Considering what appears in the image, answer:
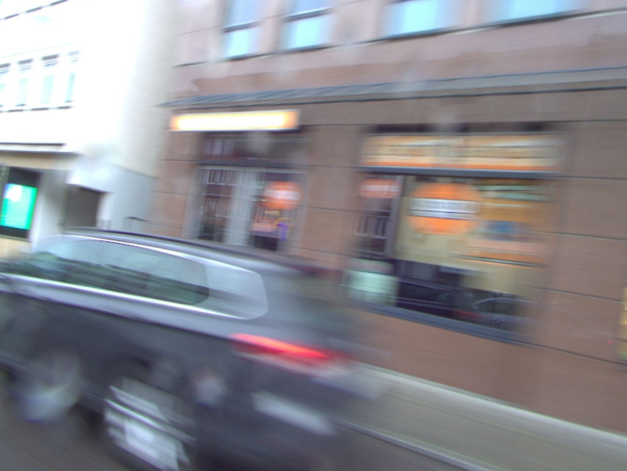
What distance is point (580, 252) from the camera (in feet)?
16.5

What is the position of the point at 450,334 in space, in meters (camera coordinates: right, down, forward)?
(1.85, 1.29, 5.73)

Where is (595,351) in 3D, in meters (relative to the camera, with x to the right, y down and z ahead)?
(3.17, 1.25, 4.82)

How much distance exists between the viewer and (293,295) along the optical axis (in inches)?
104

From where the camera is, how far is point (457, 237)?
23.2 ft

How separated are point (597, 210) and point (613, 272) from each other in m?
0.70

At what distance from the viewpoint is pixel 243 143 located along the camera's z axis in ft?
30.5

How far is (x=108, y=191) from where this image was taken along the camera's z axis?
36.2 feet

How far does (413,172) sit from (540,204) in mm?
1680

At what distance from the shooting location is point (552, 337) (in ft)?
16.5

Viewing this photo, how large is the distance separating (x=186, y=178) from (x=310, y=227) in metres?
3.09

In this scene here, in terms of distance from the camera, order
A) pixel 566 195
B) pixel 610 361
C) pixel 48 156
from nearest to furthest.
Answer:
pixel 610 361 → pixel 566 195 → pixel 48 156

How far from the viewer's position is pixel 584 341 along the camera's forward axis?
4895mm

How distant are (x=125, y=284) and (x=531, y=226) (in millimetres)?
4839

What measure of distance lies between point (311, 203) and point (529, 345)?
3.63 meters

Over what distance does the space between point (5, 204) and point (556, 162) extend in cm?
1378

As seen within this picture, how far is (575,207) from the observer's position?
5.13 meters

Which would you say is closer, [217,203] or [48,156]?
[217,203]

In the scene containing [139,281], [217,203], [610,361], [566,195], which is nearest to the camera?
[139,281]

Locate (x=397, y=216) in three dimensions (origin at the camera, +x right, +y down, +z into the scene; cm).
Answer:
(297, -65, 1520)

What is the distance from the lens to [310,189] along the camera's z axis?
6.95m

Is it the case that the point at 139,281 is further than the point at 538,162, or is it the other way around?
the point at 538,162

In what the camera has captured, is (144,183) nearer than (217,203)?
No
